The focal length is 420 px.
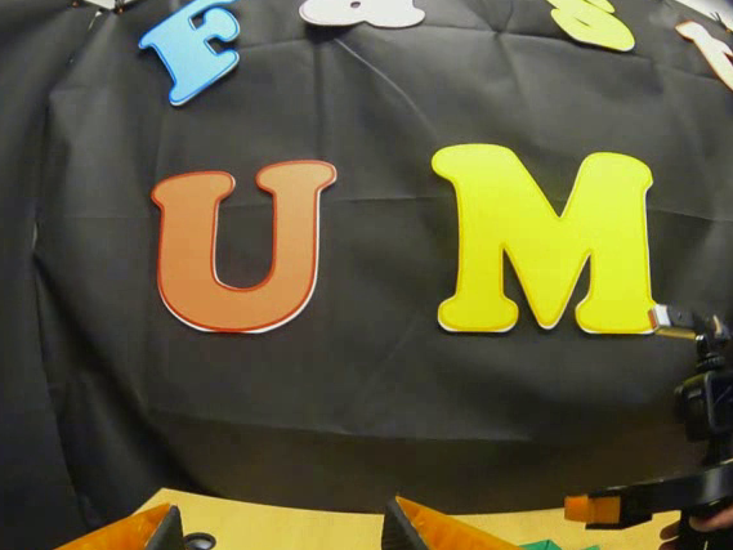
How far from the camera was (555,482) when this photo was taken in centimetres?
52.4

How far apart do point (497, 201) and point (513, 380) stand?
275 mm

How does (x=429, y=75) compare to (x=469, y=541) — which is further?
(x=429, y=75)

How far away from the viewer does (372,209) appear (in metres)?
0.580

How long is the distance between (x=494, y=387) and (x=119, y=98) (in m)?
0.898

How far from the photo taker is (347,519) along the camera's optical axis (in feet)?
1.711

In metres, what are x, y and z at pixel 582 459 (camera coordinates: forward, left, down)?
(0.519, -0.355, 0.299)

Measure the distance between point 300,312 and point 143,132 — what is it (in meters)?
0.503

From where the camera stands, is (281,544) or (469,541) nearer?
(469,541)

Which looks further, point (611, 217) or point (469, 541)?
point (611, 217)

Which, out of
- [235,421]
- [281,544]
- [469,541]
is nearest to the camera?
[469,541]

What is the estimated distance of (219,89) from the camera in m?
0.651

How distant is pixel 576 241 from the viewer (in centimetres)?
52.7

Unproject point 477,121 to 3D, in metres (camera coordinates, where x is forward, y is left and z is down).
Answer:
(0.575, -0.175, -0.266)

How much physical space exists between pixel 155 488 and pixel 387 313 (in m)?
0.549

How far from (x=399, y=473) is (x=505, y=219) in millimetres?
434

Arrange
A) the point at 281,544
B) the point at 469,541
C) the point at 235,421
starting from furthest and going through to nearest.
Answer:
the point at 235,421 > the point at 281,544 > the point at 469,541

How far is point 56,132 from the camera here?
613mm

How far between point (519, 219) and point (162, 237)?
0.547 m

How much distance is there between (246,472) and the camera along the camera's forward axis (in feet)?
1.824

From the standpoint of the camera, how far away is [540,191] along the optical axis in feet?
1.774

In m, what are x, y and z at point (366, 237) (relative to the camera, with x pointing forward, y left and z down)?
(0.575, -0.001, -0.059)

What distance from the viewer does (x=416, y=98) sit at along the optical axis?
1.960 ft
